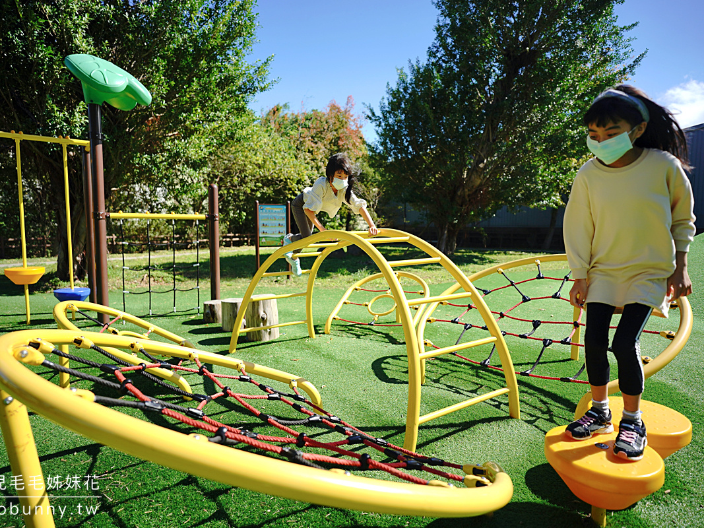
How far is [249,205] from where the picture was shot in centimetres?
1674

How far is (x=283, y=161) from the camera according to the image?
14917mm

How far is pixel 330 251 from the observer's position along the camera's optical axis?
4358 millimetres

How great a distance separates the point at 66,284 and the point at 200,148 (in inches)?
156

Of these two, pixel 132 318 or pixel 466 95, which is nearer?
pixel 132 318

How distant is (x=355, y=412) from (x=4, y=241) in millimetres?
15542

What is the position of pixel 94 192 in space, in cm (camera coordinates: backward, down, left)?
(-498, -86, 310)

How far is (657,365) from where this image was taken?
89.1 inches

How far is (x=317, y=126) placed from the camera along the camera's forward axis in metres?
21.8

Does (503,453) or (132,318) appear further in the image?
(132,318)

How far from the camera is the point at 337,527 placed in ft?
5.71

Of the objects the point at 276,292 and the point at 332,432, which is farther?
the point at 276,292

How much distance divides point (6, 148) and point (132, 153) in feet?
8.16

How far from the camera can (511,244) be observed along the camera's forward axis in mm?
20023

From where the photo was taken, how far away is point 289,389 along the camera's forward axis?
11.2 ft

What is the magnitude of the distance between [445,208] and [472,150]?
198 centimetres

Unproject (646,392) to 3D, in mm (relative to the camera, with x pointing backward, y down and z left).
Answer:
(-3139, 959, -2201)

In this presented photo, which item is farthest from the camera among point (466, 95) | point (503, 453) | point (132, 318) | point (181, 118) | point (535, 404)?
point (466, 95)

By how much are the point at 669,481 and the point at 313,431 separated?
1.87 meters

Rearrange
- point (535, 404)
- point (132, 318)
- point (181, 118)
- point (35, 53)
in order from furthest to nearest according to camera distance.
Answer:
point (181, 118)
point (35, 53)
point (132, 318)
point (535, 404)

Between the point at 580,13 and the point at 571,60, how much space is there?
1.29 m

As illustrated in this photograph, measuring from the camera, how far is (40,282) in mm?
8691

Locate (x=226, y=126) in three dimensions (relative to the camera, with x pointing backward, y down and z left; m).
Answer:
(-9.61, -3.17, 2.89)
